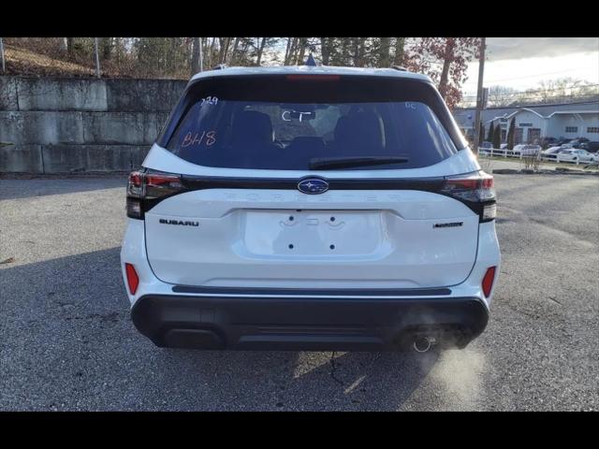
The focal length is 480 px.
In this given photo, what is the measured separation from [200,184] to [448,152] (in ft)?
4.15

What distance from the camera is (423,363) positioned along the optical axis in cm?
325

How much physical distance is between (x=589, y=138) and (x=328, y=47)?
168 feet

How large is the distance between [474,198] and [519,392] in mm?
1327

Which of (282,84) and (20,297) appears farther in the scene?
(20,297)

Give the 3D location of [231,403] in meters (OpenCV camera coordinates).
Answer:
(-0.39, 1.03, 2.76)

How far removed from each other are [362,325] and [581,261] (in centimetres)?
465

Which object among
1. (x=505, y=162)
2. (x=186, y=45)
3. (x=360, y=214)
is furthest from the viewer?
(x=505, y=162)

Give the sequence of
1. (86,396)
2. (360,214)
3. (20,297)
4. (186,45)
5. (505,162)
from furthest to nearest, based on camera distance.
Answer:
(505,162) → (186,45) → (20,297) → (86,396) → (360,214)

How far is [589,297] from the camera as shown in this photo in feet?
14.9

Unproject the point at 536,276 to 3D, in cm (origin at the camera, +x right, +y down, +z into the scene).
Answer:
(256, 56, 517)

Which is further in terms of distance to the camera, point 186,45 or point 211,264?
point 186,45

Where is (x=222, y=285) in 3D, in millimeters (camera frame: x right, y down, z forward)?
(-382, 304, 2371)

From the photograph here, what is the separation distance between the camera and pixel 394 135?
2379 mm

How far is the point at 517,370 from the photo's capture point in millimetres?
3145

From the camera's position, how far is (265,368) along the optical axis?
10.3 ft

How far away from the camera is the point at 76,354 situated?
324cm

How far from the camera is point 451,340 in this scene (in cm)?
247

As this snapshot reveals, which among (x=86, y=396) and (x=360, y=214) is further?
(x=86, y=396)

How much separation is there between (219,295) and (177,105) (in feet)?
3.55

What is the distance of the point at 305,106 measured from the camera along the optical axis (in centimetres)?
256

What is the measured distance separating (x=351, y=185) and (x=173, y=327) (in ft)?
3.71

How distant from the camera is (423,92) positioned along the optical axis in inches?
101
